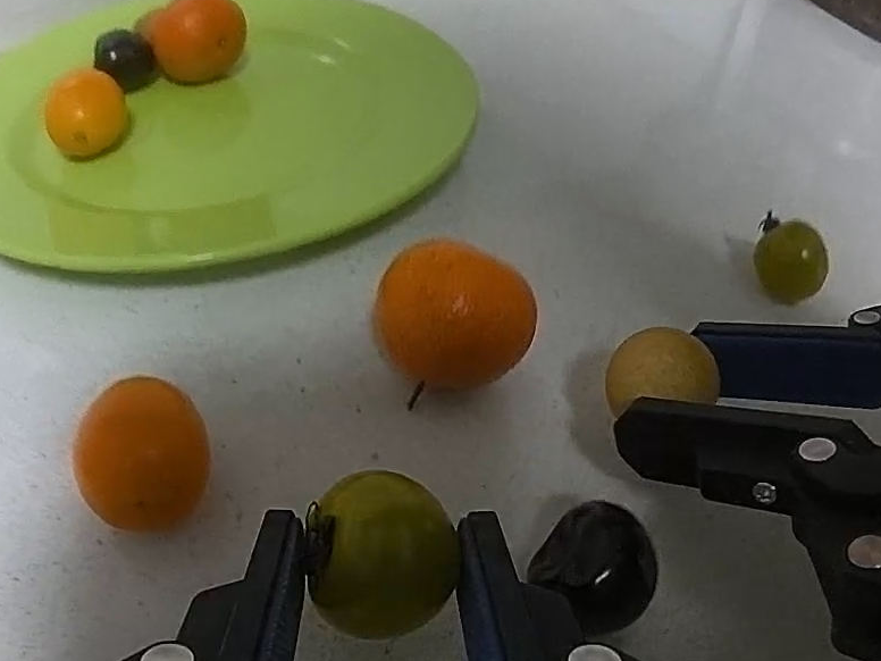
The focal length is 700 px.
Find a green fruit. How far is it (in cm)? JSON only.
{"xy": [384, 538], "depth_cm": 11.0}
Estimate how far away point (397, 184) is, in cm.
21.3
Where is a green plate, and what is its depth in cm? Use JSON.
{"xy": [345, 108], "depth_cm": 26.5}
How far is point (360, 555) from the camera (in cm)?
10.9
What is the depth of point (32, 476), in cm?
15.8
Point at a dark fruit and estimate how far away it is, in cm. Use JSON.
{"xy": [598, 559], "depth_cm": 12.8}
